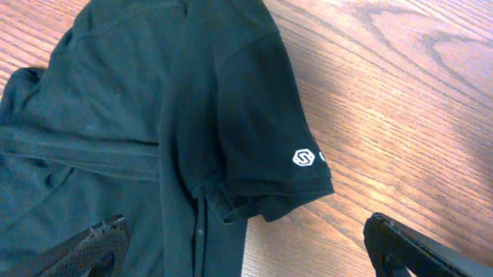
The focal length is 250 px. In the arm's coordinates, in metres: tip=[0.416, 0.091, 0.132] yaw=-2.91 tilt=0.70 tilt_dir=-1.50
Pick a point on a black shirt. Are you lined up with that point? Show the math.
Black shirt: pixel (139, 115)
Where the gripper would land if lowered straight down: (228, 211)
Error right in the picture ~ -0.082 m
Error up in the picture ~ 0.083 m
Picture right, in the arm's axes = (cos(yaw), sin(yaw)) = (cos(-2.91), sin(-2.91)) = (-0.973, -0.230)
Picture up, in the arm's axes = (-sin(yaw), cos(yaw)) = (0.230, -0.973)
Move = error right * picture right + error up * picture up = -0.082 * (-0.973, -0.230) + 0.083 * (0.230, -0.973) = (0.099, -0.062) m
New position = tip + move = (0.416, 0.091) + (0.099, -0.062) = (0.515, 0.029) m
Length of the move = sqrt(0.099**2 + (-0.062)**2) = 0.117 m
Lined up (within 0.02 m)? 0.117 >= 0.02, so no
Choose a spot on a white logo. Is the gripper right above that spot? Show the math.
White logo: pixel (304, 158)
Where the gripper would land if lowered straight down: (228, 211)
Error right in the picture ~ 0.068 m
Error up in the picture ~ 0.046 m
Picture right, in the arm's axes = (cos(yaw), sin(yaw)) = (cos(-2.91), sin(-2.91)) = (-0.973, -0.230)
Picture up, in the arm's axes = (-sin(yaw), cos(yaw)) = (0.230, -0.973)
Move = error right * picture right + error up * picture up = 0.068 * (-0.973, -0.230) + 0.046 * (0.230, -0.973) = (-0.056, -0.060) m
New position = tip + move = (0.416, 0.091) + (-0.056, -0.060) = (0.360, 0.031) m
Length of the move = sqrt((-0.056)**2 + (-0.060)**2) = 0.082 m
Lined up (within 0.02 m)? 0.082 >= 0.02, so no
